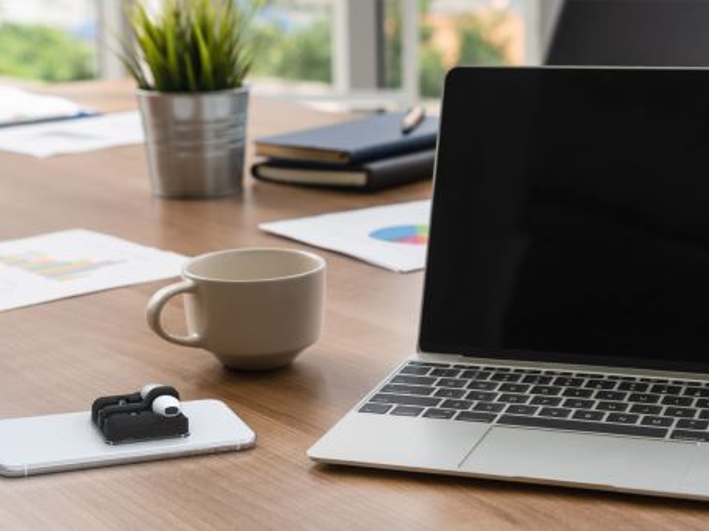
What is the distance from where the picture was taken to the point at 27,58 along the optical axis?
408 centimetres

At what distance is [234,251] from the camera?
0.98 m

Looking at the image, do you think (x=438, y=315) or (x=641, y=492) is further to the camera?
(x=438, y=315)

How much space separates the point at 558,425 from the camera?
2.56ft

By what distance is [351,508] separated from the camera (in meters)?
0.70

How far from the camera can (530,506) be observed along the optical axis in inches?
27.3

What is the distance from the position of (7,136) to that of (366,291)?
1061 mm

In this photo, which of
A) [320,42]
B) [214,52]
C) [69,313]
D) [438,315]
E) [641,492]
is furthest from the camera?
[320,42]

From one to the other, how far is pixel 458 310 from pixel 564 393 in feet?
0.37

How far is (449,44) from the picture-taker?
13.4 feet

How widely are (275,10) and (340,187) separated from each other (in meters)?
2.65

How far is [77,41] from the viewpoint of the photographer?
416 centimetres

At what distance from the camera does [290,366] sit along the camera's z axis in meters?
0.94

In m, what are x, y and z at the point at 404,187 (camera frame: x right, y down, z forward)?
(0.06, -0.09, 1.58)

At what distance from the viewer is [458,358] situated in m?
0.90

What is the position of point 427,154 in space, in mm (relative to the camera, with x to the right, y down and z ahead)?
(89, -134, 1596)

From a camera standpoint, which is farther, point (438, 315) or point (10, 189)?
point (10, 189)

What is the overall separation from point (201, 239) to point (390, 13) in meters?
2.84

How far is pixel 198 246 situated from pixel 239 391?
43cm

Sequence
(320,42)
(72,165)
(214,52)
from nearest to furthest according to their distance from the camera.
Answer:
(214,52) < (72,165) < (320,42)

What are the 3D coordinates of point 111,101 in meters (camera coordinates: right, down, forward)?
(-0.44, -0.30, 2.37)

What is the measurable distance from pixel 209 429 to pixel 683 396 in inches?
11.6

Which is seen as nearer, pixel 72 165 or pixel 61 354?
pixel 61 354
